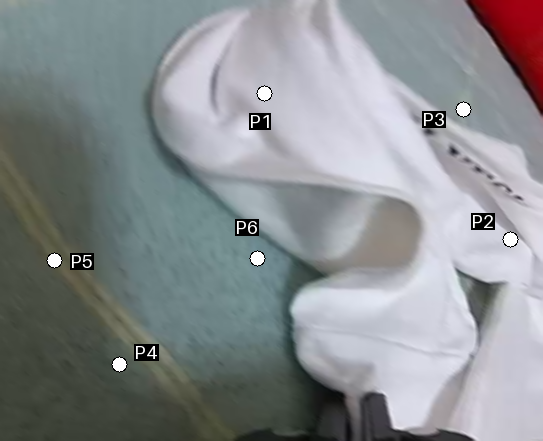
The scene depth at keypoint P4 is 10.6 centimeters.
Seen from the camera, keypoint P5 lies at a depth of 10.4 centimeters.
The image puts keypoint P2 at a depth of 21.4 centimeters.
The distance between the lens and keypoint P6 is 14.6 centimeters.
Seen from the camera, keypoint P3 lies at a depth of 33.9 centimeters.
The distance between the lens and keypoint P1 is 13.9 centimeters.
